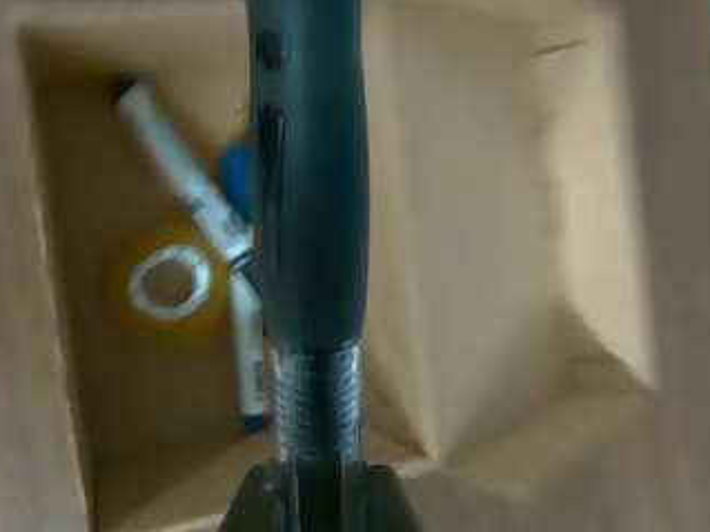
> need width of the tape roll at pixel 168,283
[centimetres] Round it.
6 centimetres
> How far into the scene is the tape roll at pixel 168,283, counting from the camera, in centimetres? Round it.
36 centimetres
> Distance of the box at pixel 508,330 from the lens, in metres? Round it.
0.34 metres
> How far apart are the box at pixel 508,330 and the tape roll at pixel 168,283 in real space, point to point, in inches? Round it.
6 inches
